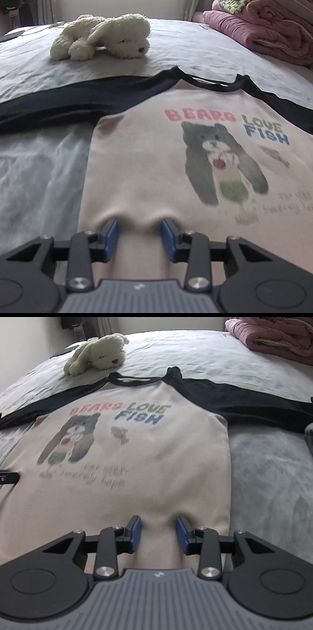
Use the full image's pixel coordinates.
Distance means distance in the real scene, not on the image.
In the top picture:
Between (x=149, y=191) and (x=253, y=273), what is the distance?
13.1cm

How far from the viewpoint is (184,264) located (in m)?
0.14

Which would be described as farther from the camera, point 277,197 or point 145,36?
point 145,36

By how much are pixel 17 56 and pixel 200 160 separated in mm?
719

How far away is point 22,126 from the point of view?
0.760 feet

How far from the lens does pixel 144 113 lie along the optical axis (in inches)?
10.51

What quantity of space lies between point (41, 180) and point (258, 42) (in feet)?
3.30

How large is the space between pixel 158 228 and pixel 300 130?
0.32 meters

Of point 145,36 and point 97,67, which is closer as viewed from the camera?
point 97,67

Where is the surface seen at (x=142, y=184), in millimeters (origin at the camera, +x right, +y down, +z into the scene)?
(-13, 26, 188)

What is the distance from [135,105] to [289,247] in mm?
256

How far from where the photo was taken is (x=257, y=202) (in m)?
0.18

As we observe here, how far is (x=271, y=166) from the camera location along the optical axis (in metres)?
0.23

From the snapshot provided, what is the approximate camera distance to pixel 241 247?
0.09m

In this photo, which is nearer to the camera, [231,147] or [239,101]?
[231,147]

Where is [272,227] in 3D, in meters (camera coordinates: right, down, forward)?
(0.115, 0.065, 0.165)

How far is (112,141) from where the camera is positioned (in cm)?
22.5

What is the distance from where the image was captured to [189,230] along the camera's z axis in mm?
158

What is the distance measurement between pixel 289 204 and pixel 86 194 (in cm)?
21.3

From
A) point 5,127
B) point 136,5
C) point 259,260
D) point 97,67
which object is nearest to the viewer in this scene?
point 259,260

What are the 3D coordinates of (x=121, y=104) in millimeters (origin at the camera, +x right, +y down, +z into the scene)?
(-48, -75, 281)

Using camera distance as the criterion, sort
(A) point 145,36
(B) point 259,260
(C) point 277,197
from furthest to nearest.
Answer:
(A) point 145,36
(C) point 277,197
(B) point 259,260

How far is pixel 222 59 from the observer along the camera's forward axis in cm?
54.8
